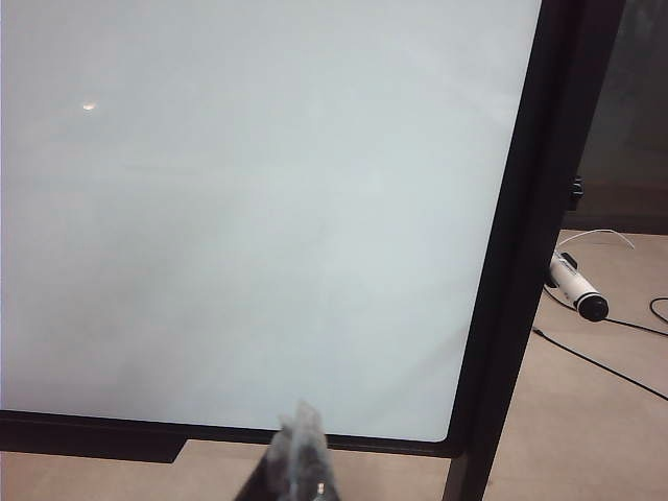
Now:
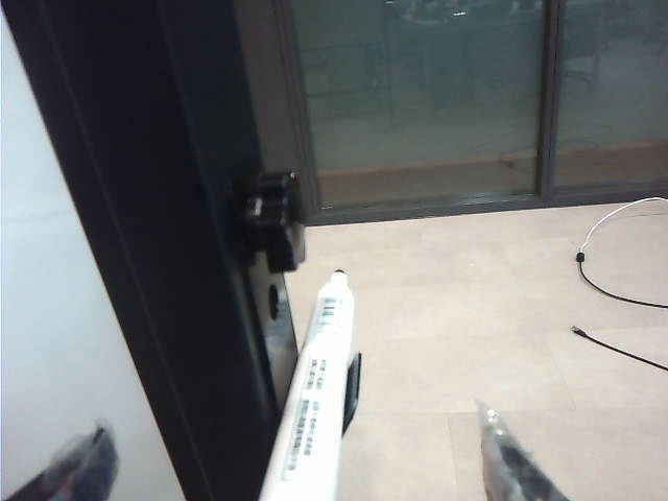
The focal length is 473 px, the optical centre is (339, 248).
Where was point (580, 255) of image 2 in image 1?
hidden
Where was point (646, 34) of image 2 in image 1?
[623, 88]
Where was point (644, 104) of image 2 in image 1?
[612, 148]
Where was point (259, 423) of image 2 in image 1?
[546, 267]
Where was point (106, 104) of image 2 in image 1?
[560, 146]
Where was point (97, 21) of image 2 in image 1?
[573, 124]
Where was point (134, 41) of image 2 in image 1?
[580, 131]
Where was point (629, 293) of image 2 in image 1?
hidden
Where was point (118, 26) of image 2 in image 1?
[578, 126]
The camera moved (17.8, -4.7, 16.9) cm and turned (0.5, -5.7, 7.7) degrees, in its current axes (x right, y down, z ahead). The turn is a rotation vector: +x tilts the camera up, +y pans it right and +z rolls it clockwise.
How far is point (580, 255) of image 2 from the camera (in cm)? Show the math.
Match in image 1: hidden, so can't triangulate
Depth ≈ 176.9 cm
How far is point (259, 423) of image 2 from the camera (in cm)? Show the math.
Match in image 1: (546, 267)
Lens distortion: small
With the camera's turn undone = (546, 267) rotated by (-0.5, 5.7, -7.7) degrees = (606, 240)
Shift in x = 606 − 259 = 347 px
Pixels from centre = 606 − 339 = 267 px
Depth = (focal length × move right − pixels from centre × move ahead) / shift = (473 × 17.8 − 267 × 16.9) / 347 = (8419.4 − 4512.3) / 347 = 3907.1 / 347 = 11.3 cm
